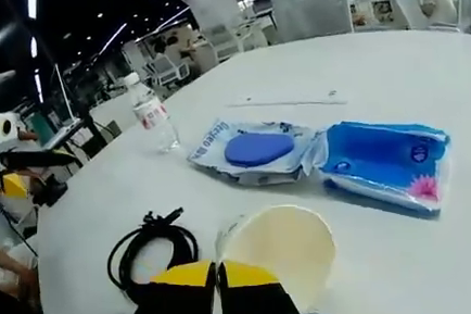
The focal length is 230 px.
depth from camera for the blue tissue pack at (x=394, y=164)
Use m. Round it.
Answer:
0.18 m.
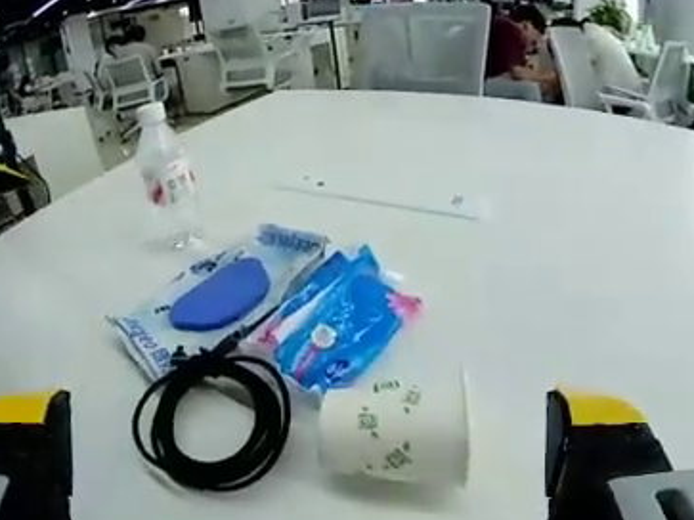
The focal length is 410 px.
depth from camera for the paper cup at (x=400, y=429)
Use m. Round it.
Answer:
0.19 m.
